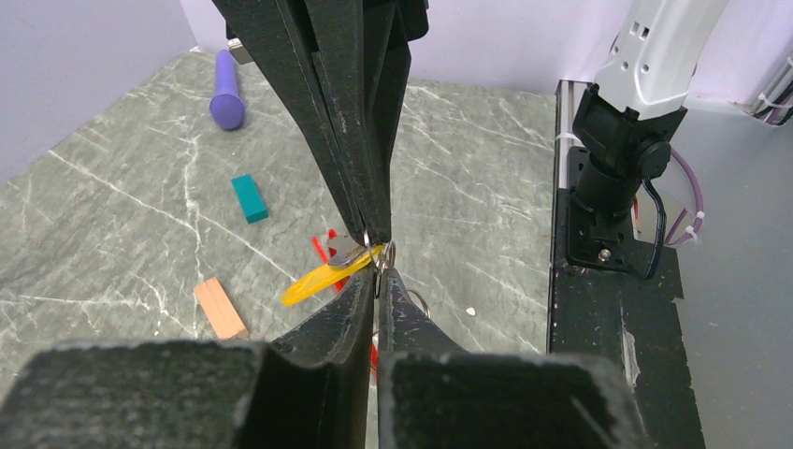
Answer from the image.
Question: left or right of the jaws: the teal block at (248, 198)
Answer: Left.

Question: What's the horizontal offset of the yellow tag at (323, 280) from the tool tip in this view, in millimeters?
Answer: Left 20 mm.

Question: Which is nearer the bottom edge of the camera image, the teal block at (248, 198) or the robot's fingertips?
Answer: The robot's fingertips.

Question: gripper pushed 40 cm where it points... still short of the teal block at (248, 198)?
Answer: Nope.

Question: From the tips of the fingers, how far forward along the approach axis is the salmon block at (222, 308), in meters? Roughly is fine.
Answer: 0.10 m.

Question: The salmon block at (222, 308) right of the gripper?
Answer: Nope.

